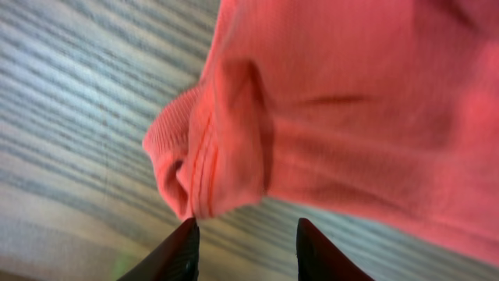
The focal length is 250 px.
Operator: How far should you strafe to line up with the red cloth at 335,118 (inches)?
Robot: 1.5 inches right
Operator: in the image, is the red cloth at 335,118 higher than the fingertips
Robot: yes
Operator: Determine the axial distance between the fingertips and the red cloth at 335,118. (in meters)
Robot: 0.031 meters
